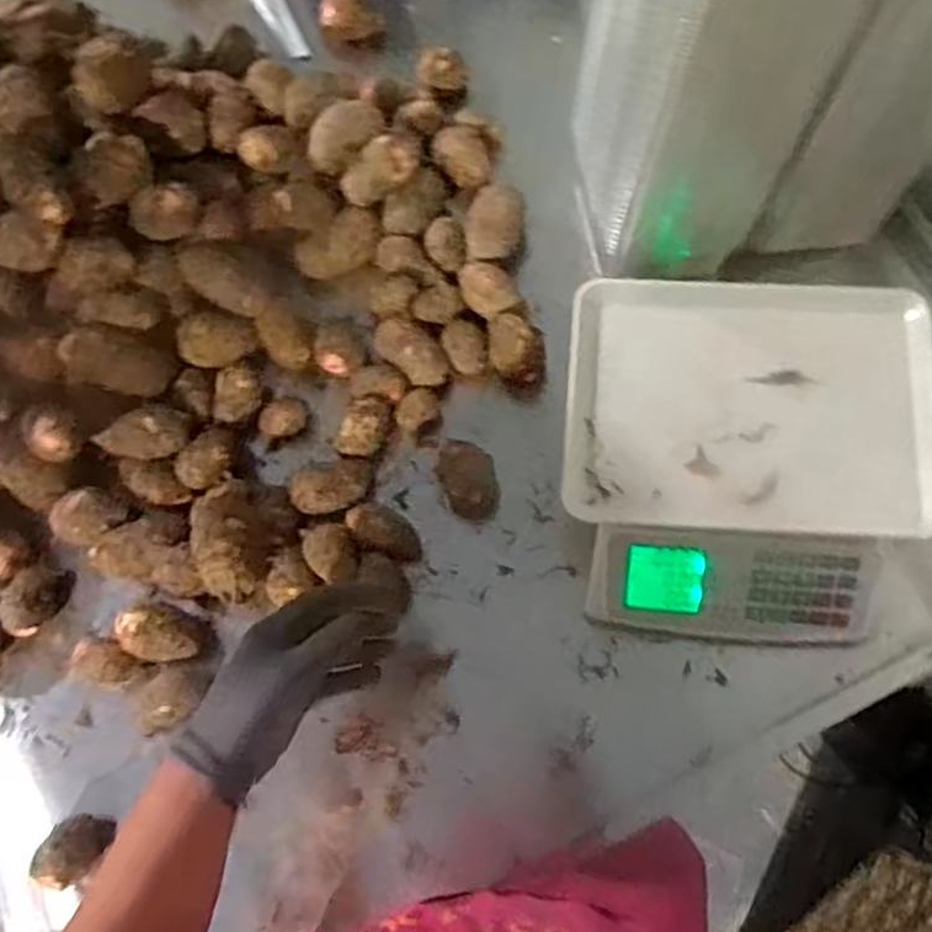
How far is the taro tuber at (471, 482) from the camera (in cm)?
65.7
